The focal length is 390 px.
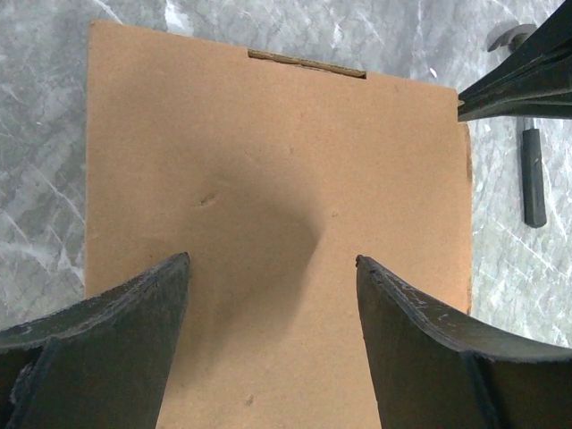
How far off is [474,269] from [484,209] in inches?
1.91

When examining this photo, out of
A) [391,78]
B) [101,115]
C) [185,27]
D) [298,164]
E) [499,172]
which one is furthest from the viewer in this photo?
[499,172]

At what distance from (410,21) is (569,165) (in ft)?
0.685

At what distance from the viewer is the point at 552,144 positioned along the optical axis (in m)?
0.343

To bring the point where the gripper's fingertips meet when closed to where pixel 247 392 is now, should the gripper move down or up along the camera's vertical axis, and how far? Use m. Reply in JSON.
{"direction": "down", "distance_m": 0.055}

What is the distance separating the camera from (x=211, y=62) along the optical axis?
0.510 feet

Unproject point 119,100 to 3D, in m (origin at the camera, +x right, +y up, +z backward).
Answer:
(-0.061, 0.042, -0.140)

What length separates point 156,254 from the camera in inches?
5.72

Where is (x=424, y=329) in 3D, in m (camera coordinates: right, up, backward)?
(0.028, -0.023, -0.079)

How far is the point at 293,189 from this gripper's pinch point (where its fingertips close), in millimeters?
36

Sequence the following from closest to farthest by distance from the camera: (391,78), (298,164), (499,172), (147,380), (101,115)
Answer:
(147,380), (101,115), (298,164), (391,78), (499,172)

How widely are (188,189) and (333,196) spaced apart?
66 mm

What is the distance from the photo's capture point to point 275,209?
166mm

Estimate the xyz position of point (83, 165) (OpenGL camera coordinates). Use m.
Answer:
(-0.101, 0.024, -0.191)

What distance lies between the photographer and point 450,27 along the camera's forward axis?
0.297 m

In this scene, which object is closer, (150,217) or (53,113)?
(150,217)

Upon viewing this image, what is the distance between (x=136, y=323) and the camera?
0.099 meters

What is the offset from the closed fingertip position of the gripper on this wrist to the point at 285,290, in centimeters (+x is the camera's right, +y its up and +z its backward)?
(0.6, -1.4, -1.7)

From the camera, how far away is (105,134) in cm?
13.8

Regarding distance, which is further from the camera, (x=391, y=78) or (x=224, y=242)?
(x=391, y=78)

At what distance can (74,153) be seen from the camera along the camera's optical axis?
18.9 cm

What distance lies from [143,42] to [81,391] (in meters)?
0.123

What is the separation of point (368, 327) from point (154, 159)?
0.098 m

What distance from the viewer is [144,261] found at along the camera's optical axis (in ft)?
0.470

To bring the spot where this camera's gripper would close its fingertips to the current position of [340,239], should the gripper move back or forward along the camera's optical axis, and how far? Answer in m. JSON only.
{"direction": "forward", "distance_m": 0.028}

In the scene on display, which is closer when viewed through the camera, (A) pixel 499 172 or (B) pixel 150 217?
(B) pixel 150 217

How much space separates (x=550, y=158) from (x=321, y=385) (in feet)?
1.006
